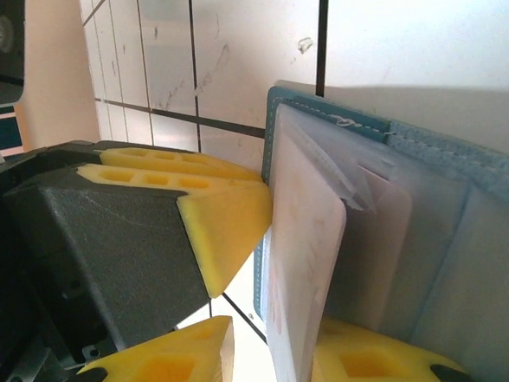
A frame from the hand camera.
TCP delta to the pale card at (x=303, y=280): Right 0.009 m; up 0.019 m; back 0.001 m
